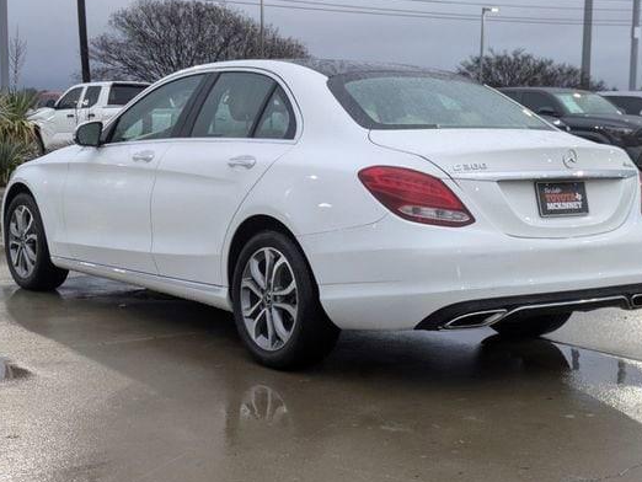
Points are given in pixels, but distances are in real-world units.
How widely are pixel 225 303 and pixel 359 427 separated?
1.44 meters

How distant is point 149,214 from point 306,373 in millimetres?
1542

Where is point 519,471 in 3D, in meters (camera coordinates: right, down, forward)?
(0.79, 0.91, 3.99)

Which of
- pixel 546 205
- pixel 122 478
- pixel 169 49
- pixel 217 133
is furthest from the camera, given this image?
pixel 169 49

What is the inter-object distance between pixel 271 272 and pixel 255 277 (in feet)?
0.46

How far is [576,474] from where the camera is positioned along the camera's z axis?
13.0 ft

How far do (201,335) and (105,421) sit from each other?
1809 mm

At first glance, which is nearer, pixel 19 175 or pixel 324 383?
pixel 324 383

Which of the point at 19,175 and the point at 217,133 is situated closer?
the point at 217,133

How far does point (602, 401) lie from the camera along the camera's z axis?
4956 millimetres

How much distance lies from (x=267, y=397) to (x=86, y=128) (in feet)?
9.24

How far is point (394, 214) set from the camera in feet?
15.4

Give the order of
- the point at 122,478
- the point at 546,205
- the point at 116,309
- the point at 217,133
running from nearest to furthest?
the point at 122,478 < the point at 546,205 < the point at 217,133 < the point at 116,309

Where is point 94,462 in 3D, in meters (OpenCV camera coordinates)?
(-0.91, 0.89, 4.04)

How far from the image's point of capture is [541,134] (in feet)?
17.8

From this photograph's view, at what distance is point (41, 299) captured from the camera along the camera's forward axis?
7391 millimetres

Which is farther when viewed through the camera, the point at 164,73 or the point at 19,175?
the point at 164,73

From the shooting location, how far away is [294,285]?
5.15 meters

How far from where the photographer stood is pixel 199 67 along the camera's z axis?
6473 millimetres

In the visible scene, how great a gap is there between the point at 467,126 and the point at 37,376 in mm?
2631

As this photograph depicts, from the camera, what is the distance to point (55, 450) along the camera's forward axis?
418cm

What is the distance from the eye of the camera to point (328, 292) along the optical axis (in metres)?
4.94

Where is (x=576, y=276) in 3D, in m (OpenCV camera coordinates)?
(1.25, 0.17, 4.92)
